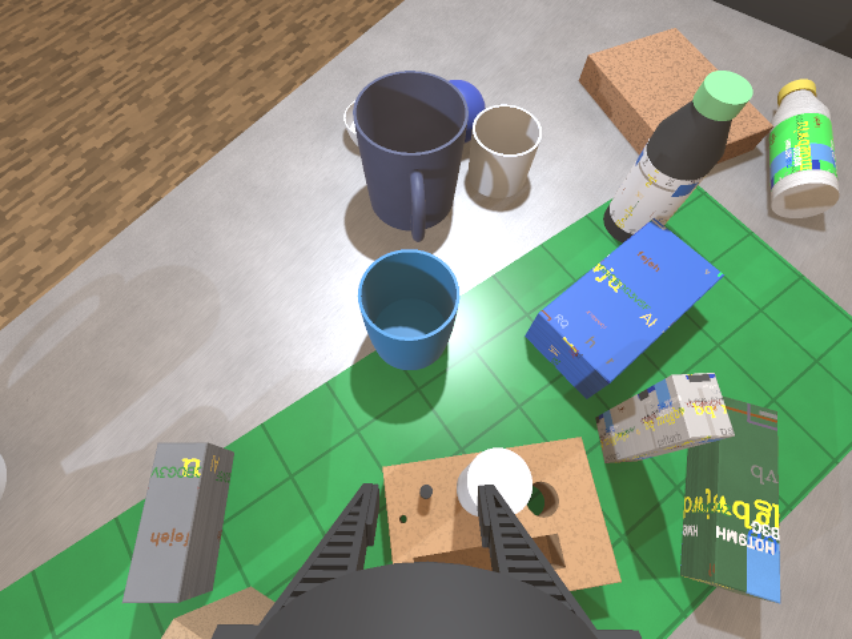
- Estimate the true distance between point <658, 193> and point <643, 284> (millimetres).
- 72 mm.
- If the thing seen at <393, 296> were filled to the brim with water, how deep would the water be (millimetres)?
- 67 mm.
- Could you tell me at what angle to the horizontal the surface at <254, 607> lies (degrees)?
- 90°.
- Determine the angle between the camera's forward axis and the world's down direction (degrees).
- 24°.
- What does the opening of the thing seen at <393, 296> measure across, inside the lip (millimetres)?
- 63 mm.
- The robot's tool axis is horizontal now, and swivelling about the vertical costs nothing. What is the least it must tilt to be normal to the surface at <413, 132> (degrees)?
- 2°.
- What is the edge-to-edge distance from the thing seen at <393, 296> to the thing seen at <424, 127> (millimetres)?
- 29 mm.
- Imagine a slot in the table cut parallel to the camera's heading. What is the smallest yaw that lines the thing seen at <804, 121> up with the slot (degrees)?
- 13°.
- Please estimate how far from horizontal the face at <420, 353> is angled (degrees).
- 88°.
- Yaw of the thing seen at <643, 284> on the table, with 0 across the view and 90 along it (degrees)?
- 40°.
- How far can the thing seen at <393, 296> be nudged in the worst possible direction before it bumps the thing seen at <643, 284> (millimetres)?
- 60 mm.
